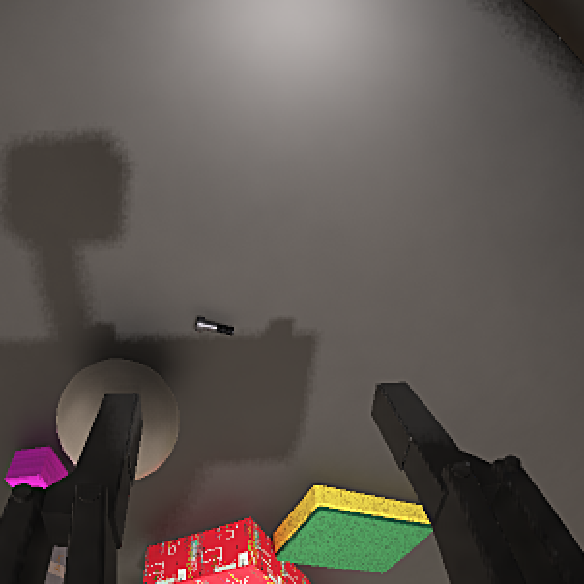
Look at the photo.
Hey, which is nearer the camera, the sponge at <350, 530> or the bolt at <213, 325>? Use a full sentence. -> Comparing the sponge at <350, 530> and the bolt at <213, 325>, the smaller distance from the camera belongs to the bolt.
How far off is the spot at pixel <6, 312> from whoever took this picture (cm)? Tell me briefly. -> The depth of the spot at pixel <6, 312> is 22.5 cm.
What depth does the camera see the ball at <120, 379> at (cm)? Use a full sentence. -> From where the picture was taken, the ball at <120, 379> is about 21.1 cm away.
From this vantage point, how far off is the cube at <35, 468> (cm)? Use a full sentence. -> Relative to the camera, the cube at <35, 468> sits at a depth of 25.4 cm.
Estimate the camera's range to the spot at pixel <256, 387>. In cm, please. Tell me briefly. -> The spot at pixel <256, 387> sits 27.2 cm from the camera.
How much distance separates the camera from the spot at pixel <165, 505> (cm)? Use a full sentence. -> The distance between the lens and the spot at pixel <165, 505> is 31.6 cm.
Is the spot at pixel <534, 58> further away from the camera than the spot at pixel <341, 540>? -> nope
